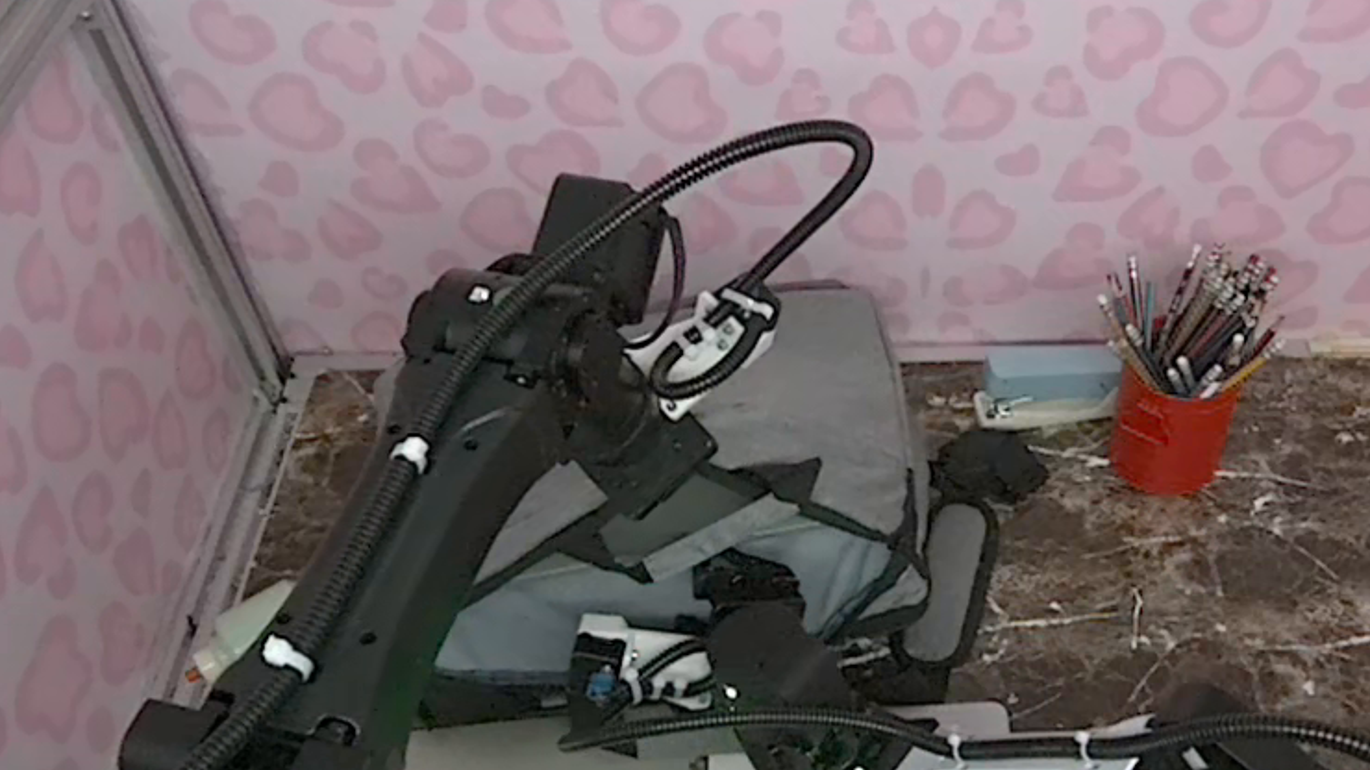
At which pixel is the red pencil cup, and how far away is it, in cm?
(1159, 439), 108.3 cm
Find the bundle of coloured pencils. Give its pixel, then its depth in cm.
(1217, 322), 104.2 cm
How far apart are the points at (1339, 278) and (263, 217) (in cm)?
91.9
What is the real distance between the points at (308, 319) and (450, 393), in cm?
74.5
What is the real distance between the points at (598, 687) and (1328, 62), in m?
0.715
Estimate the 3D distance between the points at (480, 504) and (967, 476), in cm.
61.6
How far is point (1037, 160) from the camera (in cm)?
112.3
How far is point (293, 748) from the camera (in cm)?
48.9
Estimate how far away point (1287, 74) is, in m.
1.066
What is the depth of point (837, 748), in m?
0.786
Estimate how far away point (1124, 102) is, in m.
1.086
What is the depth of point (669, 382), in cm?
74.3
